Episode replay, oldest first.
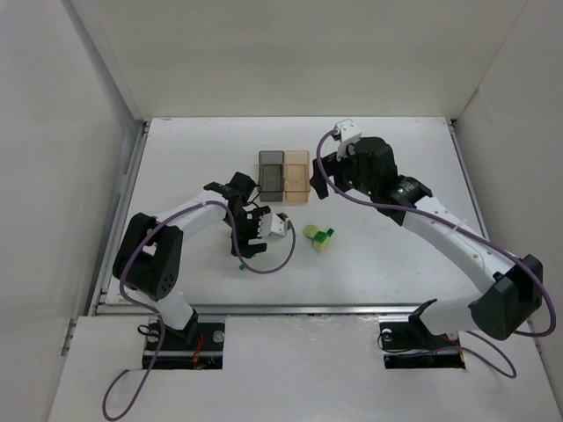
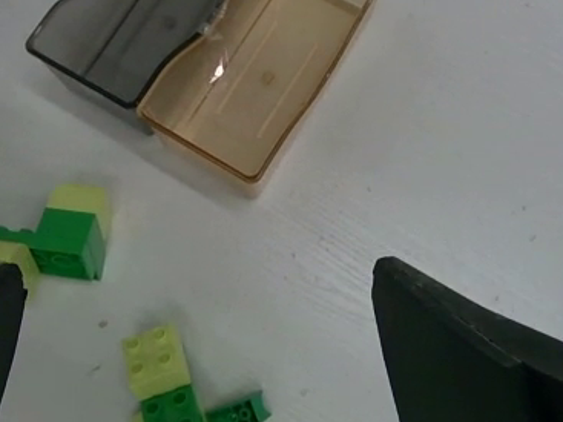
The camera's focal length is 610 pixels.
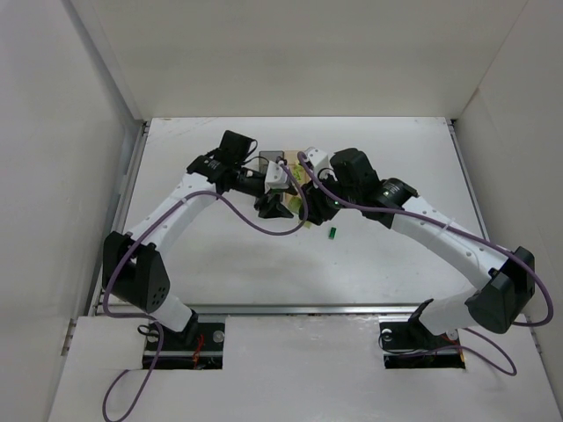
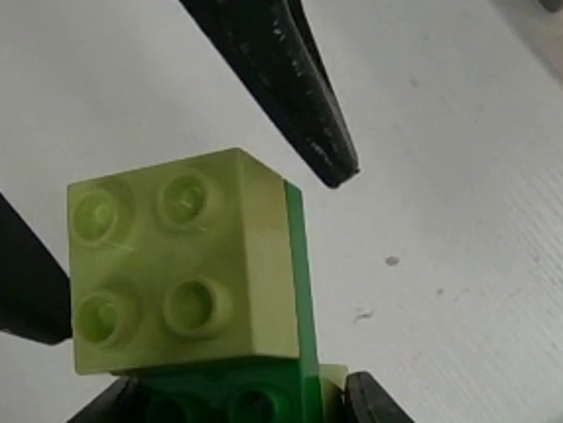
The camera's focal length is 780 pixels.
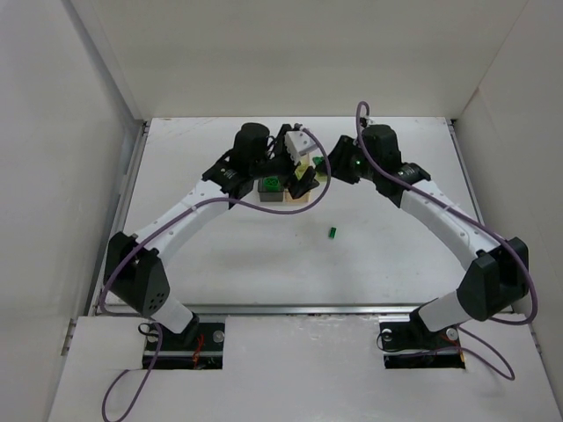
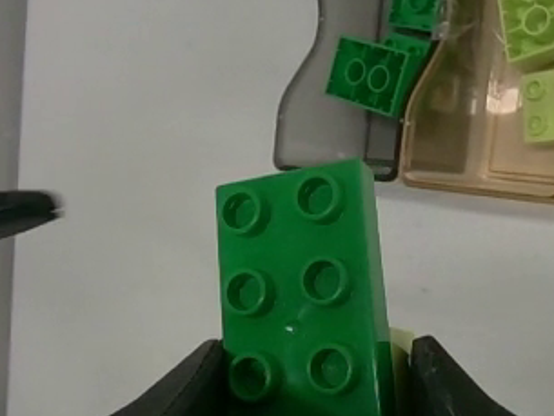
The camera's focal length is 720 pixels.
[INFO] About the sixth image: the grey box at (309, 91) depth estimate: 38.4cm
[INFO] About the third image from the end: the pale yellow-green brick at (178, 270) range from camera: 11.7cm
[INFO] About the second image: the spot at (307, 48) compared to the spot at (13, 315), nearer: the spot at (13, 315)
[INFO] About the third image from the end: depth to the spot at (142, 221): 12.1cm
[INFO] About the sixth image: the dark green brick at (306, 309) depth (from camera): 13.3cm
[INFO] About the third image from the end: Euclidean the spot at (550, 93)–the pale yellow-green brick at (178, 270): 26.1cm
